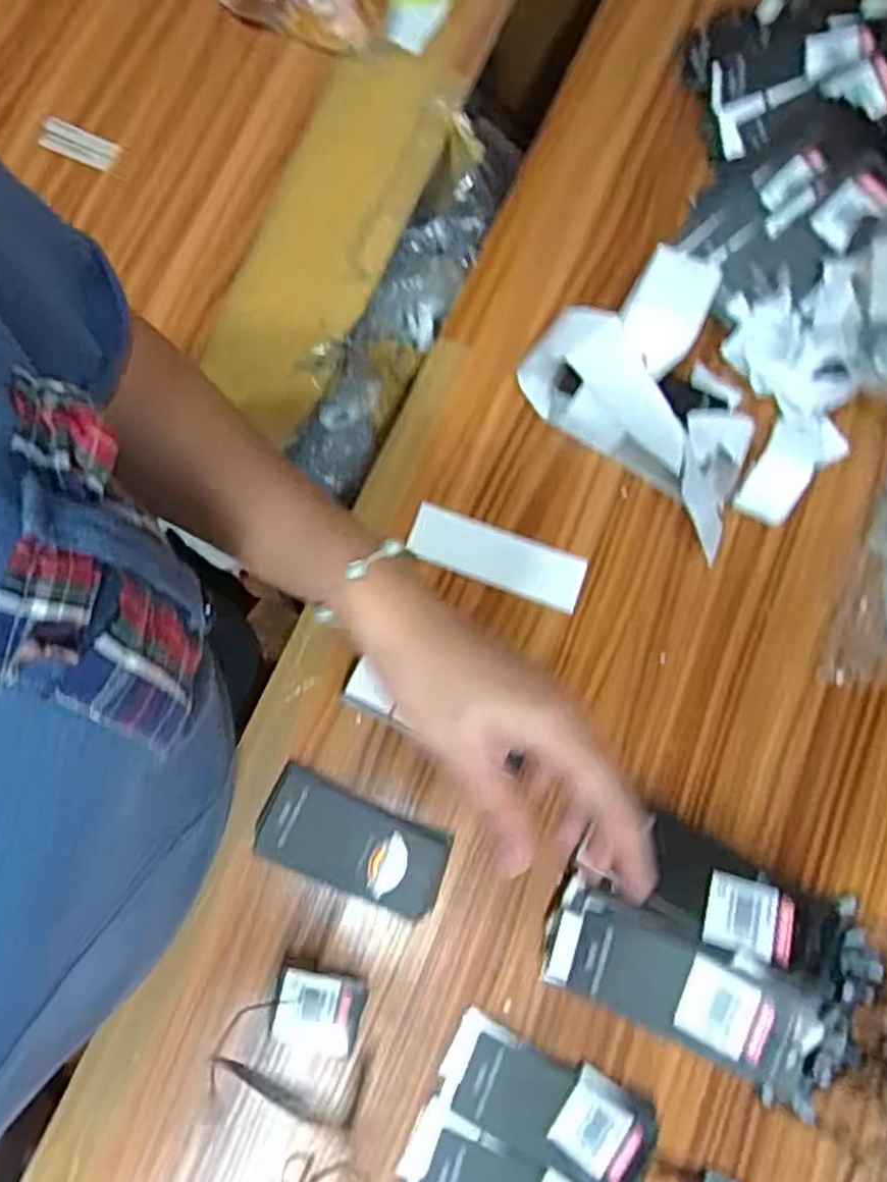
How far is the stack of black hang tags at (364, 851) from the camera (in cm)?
47.3
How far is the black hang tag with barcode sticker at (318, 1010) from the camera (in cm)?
45.0
